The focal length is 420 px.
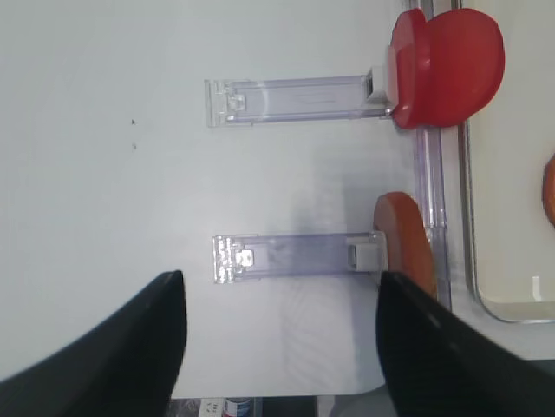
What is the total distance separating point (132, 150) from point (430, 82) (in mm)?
234

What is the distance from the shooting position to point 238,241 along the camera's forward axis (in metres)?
0.346

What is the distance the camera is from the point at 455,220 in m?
0.341

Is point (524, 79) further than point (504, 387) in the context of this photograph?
Yes

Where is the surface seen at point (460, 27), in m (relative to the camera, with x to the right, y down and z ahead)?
(0.121, -0.108, 0.285)

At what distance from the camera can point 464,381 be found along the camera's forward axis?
6.8cm

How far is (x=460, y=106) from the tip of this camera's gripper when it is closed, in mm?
225

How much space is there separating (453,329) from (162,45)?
0.332 meters

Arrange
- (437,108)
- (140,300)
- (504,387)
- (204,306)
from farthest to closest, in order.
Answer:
(204,306) → (437,108) → (140,300) → (504,387)

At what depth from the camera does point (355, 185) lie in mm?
347

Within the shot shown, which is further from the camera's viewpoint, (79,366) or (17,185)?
(17,185)

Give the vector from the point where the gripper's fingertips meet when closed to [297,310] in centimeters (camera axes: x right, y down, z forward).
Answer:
(1.5, 7.0, 22.3)

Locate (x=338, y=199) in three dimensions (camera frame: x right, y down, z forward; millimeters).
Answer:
(49, 8, 346)

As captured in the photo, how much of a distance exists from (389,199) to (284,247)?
0.104 m

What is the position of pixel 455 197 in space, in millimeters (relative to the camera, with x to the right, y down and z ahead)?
(142, 7, 342)

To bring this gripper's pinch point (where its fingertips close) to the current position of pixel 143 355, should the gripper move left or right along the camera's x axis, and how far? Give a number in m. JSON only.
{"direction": "left", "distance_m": 0.029}

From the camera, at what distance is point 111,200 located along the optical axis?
349 millimetres

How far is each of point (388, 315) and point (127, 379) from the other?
0.203 feet

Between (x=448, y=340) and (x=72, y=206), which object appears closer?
(x=448, y=340)

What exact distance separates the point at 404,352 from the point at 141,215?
0.947 ft

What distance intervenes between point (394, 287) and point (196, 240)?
262 mm

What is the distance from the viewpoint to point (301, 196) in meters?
0.347

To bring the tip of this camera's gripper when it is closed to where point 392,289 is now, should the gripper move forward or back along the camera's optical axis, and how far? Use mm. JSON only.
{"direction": "back", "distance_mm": 18}

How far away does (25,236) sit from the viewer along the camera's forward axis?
0.350 meters

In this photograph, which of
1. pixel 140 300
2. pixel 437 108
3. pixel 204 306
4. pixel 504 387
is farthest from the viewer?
pixel 204 306

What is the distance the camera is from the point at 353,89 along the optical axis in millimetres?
348

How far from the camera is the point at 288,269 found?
0.345m
